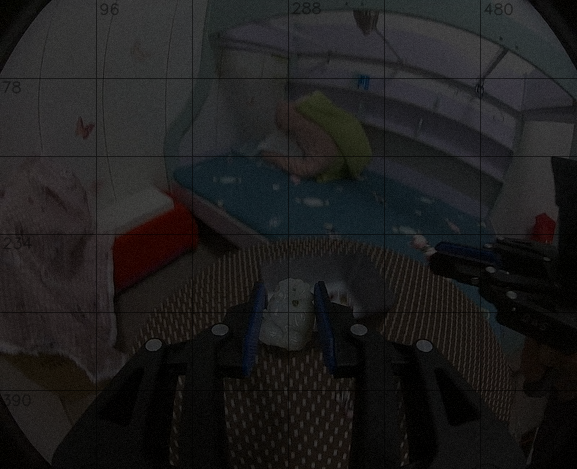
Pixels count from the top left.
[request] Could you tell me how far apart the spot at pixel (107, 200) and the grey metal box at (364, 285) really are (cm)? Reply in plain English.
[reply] Around 138.0 cm, point to point.
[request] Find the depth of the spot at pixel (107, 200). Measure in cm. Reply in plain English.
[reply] Around 96.8 cm.
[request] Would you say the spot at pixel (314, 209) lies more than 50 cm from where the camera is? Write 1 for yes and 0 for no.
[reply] 1
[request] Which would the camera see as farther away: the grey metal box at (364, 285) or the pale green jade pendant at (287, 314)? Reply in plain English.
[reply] The grey metal box, by depth.
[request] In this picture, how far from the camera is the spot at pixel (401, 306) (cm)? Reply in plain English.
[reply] I'd say 29.5 cm.
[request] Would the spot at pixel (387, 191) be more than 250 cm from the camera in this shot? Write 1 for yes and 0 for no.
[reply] 0
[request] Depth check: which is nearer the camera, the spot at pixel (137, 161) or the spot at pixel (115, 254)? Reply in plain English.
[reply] the spot at pixel (115, 254)
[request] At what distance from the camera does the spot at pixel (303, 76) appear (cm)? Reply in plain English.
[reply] Approximately 158.1 cm.
